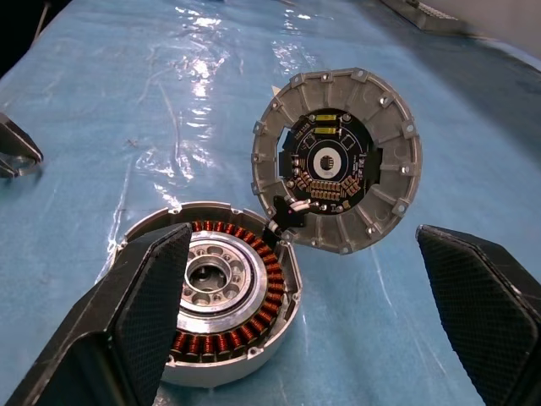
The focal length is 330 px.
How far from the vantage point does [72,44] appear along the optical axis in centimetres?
38.3

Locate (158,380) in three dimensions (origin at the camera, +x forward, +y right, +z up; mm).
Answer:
(74, -24, -39)

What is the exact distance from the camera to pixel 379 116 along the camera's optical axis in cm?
14.9

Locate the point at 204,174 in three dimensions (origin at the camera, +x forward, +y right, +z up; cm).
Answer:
(26.3, -4.9, 2.4)

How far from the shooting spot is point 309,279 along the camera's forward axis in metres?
0.207

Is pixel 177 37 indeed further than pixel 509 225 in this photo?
Yes

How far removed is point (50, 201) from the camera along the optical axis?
216 mm

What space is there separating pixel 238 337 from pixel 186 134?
203mm

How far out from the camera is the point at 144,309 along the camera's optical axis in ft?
0.222

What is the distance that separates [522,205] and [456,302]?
282mm

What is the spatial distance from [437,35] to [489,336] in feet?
2.586

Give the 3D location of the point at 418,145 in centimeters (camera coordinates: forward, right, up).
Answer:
(14.2, 6.5, 2.5)

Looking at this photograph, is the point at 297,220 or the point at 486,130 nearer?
the point at 297,220

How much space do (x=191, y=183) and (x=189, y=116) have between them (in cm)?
9.6

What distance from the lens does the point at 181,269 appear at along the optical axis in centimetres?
9.1

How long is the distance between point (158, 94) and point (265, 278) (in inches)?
9.90

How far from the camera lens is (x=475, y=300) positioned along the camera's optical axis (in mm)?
75

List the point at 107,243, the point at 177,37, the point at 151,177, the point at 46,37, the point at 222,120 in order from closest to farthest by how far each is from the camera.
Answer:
the point at 107,243, the point at 151,177, the point at 222,120, the point at 46,37, the point at 177,37

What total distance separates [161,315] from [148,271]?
0.013 meters

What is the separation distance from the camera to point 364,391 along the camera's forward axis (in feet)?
0.536

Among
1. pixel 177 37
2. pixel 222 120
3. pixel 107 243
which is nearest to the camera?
pixel 107 243

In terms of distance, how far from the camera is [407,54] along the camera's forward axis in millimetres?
562

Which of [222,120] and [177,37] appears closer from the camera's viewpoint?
[222,120]
